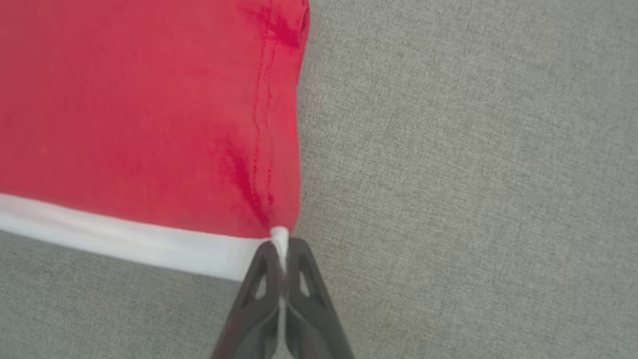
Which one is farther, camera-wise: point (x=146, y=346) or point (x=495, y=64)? Point (x=495, y=64)
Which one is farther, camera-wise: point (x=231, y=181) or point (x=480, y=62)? Point (x=480, y=62)
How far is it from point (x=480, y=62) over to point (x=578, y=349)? 6.0 inches
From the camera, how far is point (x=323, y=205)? 6.9 inches
